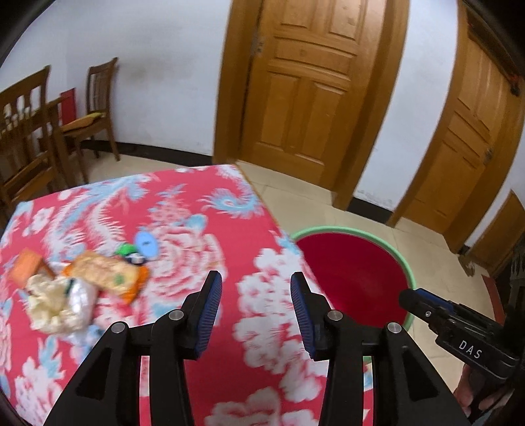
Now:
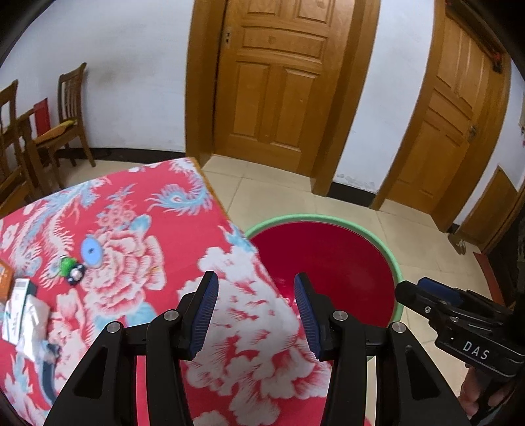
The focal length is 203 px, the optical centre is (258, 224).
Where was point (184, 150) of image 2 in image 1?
[211, 153]
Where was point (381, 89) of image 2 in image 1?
[405, 110]
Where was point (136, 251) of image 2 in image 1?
[194, 247]
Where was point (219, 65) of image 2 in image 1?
[251, 73]
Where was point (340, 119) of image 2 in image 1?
[364, 136]
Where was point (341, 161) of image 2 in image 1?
[363, 177]
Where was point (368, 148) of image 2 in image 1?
[389, 167]
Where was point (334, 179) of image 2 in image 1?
[354, 194]
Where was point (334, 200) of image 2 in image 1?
[353, 215]
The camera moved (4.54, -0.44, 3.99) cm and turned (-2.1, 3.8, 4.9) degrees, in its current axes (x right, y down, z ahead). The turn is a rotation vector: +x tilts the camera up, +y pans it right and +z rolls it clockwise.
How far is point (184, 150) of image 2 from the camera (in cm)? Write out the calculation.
Same point in image 1: (211, 153)
Lens distortion: too large to triangulate
Estimated depth ≈ 125.4 cm
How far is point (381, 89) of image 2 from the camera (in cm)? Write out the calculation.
Same point in image 1: (405, 110)
Lens distortion: too large to triangulate
Estimated depth ≈ 76.8 cm
